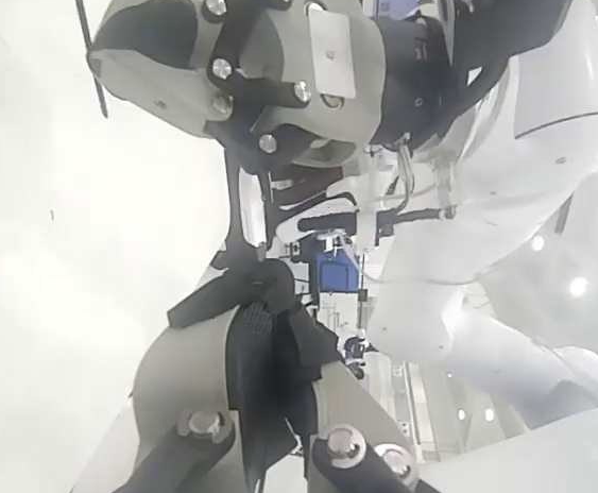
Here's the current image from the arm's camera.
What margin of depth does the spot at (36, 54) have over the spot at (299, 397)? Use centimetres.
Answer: approximately 26.4 centimetres
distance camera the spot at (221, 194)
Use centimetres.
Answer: approximately 84.7 centimetres
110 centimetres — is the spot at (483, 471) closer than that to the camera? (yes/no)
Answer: yes
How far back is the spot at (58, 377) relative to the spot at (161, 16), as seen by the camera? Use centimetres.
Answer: approximately 16.9 centimetres
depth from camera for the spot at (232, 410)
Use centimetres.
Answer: approximately 9.5 centimetres
